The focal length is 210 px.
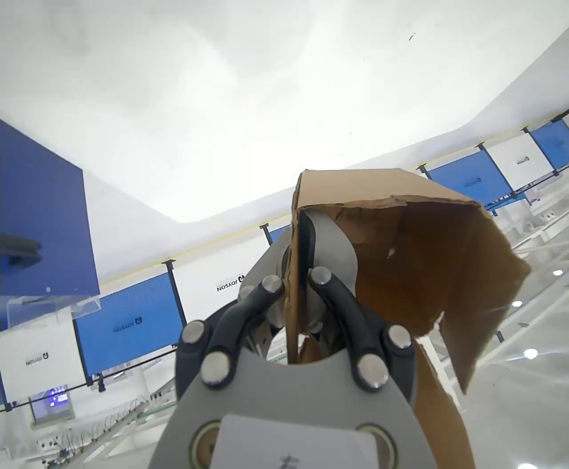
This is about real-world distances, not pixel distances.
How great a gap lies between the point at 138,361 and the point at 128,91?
373.4cm

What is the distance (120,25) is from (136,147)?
158mm

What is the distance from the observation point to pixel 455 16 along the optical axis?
28.2 centimetres

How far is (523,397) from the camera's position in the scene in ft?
10.37

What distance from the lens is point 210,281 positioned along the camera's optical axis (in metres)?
2.95

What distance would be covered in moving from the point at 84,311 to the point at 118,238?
1930 millimetres

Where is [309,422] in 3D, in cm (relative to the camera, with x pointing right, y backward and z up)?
(0.4, -4.8, -4.5)

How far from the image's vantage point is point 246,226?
3.09m

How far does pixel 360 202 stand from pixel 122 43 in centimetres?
25.6

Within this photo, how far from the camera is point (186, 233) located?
2.43 metres

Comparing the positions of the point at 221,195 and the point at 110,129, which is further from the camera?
the point at 221,195

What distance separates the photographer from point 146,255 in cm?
250.3

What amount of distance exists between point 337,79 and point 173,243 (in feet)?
8.90

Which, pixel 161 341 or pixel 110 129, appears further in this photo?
pixel 161 341

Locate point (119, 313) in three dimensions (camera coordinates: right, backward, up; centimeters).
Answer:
(-235.4, -273.2, -116.0)

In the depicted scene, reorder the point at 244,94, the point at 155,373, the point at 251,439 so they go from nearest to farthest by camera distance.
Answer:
the point at 251,439 → the point at 244,94 → the point at 155,373

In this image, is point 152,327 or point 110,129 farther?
point 152,327

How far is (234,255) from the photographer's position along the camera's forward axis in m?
3.14

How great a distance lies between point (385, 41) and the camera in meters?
0.29

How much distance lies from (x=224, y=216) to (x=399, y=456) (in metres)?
2.55

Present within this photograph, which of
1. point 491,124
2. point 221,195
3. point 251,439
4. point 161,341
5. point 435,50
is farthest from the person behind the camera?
point 491,124

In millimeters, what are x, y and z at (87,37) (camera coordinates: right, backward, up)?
(-178, -157, 164)

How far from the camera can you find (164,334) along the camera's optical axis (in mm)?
2697
